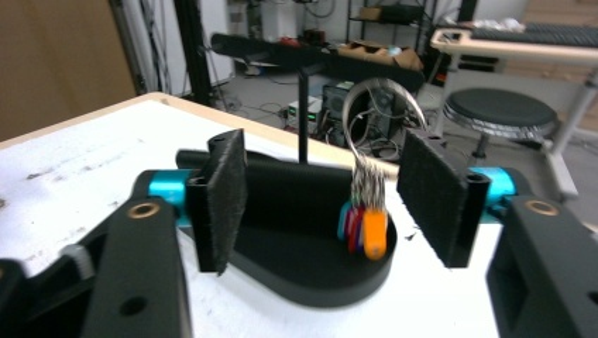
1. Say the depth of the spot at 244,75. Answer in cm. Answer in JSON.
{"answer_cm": 298.5}
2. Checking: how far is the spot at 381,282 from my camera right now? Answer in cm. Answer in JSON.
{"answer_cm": 29.1}
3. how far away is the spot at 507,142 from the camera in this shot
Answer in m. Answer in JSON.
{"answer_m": 1.826}
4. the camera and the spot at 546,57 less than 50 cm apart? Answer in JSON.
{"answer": false}
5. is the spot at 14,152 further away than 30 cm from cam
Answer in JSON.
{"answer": true}
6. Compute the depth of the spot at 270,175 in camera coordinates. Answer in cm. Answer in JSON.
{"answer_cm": 31.1}
